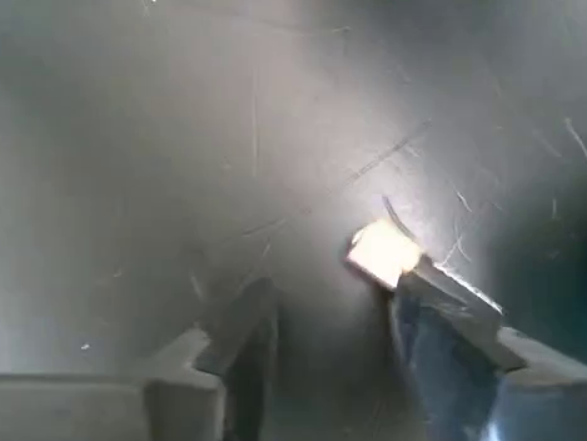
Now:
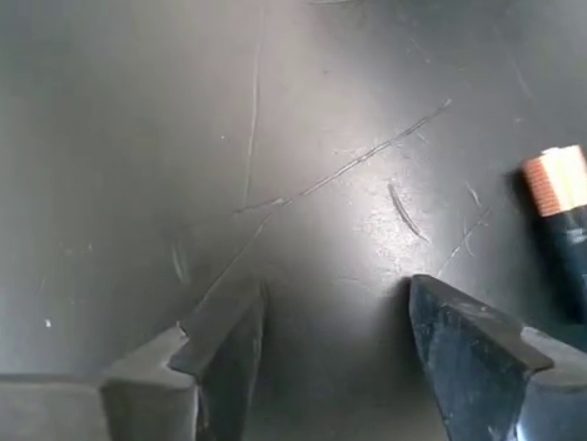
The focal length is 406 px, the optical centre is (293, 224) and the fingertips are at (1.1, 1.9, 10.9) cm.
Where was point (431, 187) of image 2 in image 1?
[422, 196]
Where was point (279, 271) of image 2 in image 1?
[288, 284]
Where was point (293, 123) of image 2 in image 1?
[292, 148]
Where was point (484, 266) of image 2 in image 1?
[476, 267]
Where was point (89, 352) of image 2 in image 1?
[122, 361]
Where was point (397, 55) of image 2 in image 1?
[383, 80]
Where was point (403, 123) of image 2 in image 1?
[393, 140]
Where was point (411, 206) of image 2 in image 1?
[404, 215]
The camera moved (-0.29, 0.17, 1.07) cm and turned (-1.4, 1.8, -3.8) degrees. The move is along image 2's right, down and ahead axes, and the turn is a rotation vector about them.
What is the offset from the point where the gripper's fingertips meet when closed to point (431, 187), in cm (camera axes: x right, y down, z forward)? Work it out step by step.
Match in image 1: (422, 196)
Lens distortion: small
With the camera's turn undone = (422, 196) rotated by (1.4, -1.8, 3.8) degrees = (410, 194)
Shift in x = 410 - 431 = -21 px
Pixels from centre = 410 - 293 = 117 px
Depth = (focal length * move right - pixels from centre * move ahead) / shift = (406 * (-0.29) - 117 * 1.07) / (-21) = (-117.74 - 125.19) / (-21) = -242.93 / (-21) = 11.6 cm
Right of the camera = (x - centre x) * depth / focal length = (431 - 293) * 11.6 / 406 = 3.9 cm
Down from the camera = (y - centre y) * depth / focal length = (187 - 224) * 11.6 / 406 = -1.1 cm
From the fingertips = (right, down, depth) - fingertips = (3.9, -1.1, 11.6) - (1.1, 1.9, 10.9) = (2.8, -3.0, 0.7) cm
Would closing now pinch that exact spot? no
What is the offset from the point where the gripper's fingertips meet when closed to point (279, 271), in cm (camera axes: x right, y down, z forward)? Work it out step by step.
Match in image 1: (288, 284)
Lens distortion: small
With the camera's turn undone = (288, 284) rotated by (1.4, -1.8, 3.8) degrees = (272, 273)
Shift in x = 272 - 279 = -7 px, too small to triangulate
Estimated depth ≈ 11.1 cm
Right of the camera = (x - centre x) * depth / focal length = (279 - 293) * 11.1 / 406 = -0.4 cm
Down from the camera = (y - centre y) * depth / focal length = (271 - 224) * 11.1 / 406 = 1.3 cm
From the fingertips = (right, down, depth) - fingertips = (-0.4, 1.3, 11.1) - (1.1, 1.9, 10.9) = (-1.5, -0.6, 0.2) cm
Would closing now pinch that exact spot? yes
